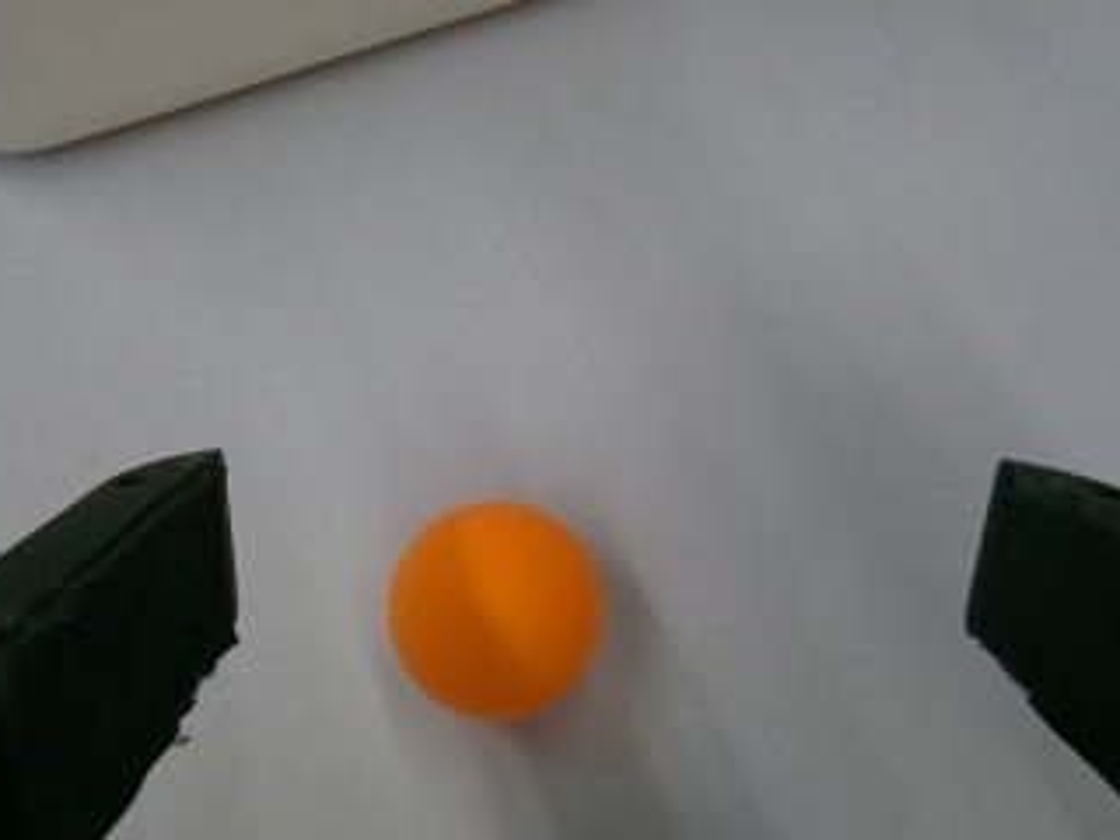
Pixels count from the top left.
- How wide do my fingers need to spread to hold the ball?
- Roughly 38 mm.
- Compute the depth of the ball in camera coordinates.
- Looks like 127 mm.
